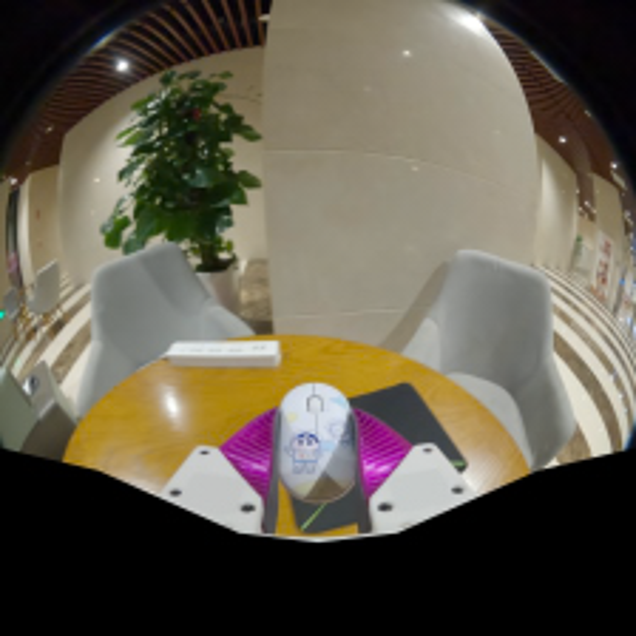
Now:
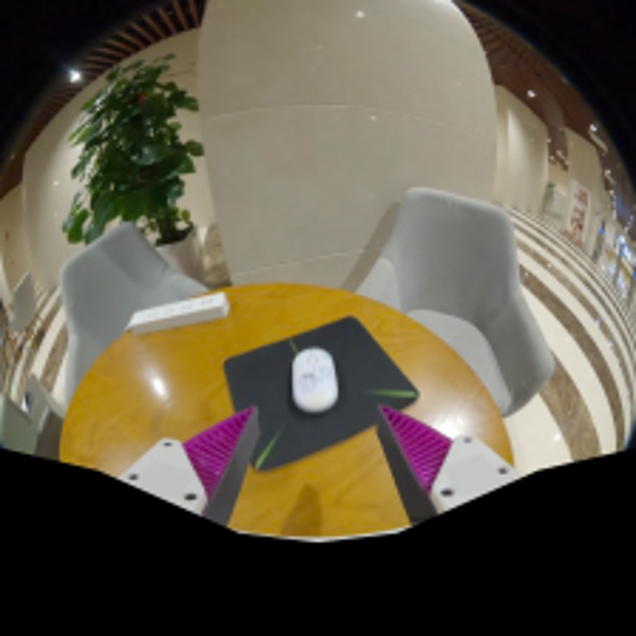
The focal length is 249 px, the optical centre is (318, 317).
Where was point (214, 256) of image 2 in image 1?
[251, 292]
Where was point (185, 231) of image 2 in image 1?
[228, 262]
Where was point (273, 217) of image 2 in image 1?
[325, 265]
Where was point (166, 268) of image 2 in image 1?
[206, 297]
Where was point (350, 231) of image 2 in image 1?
[398, 288]
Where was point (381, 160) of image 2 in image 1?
[434, 218]
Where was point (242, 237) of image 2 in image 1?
[291, 281]
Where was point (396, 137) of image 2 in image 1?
[449, 195]
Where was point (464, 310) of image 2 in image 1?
[498, 376]
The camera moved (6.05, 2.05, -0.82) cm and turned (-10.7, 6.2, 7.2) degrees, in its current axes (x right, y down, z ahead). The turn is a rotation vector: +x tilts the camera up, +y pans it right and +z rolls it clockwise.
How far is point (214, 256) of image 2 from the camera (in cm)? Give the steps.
Same point in image 1: (251, 292)
Lens distortion: too large to triangulate
Depth by eye ≈ 251.9 cm
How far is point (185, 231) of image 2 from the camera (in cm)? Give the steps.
Same point in image 1: (228, 262)
Lens distortion: too large to triangulate
Depth by eye ≈ 154.3 cm
